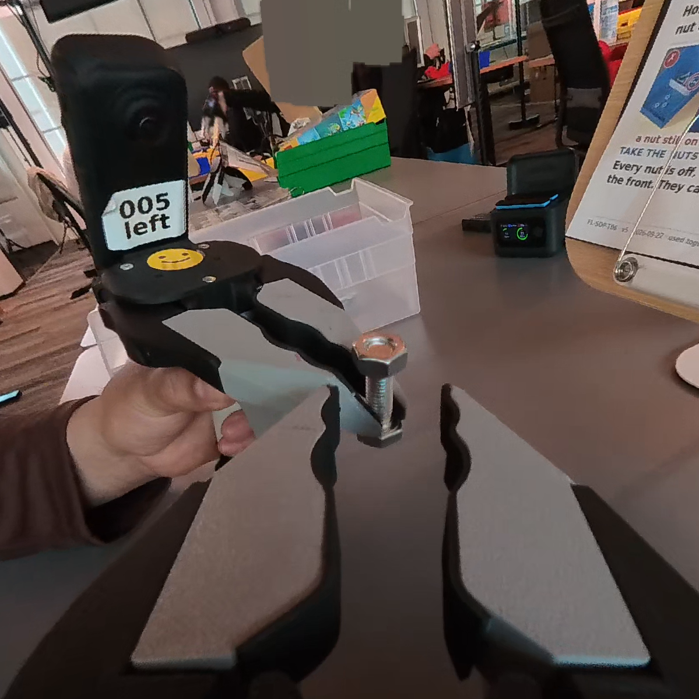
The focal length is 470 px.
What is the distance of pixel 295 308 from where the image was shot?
0.710 feet

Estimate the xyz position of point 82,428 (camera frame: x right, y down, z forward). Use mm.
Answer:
(-154, 50, 287)

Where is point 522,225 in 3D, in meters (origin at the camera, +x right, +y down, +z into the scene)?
(0.184, -0.124, 0.507)

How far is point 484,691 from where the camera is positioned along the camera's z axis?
0.16 metres

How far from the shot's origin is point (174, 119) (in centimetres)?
22.5

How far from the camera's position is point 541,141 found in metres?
4.76

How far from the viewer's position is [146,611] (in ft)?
0.22

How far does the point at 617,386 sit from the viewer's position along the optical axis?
291mm

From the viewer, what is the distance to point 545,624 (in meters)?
0.06

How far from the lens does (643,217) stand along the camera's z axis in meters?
0.24

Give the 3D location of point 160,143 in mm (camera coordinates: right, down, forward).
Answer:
(-78, -83, 228)

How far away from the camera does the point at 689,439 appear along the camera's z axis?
0.770 feet
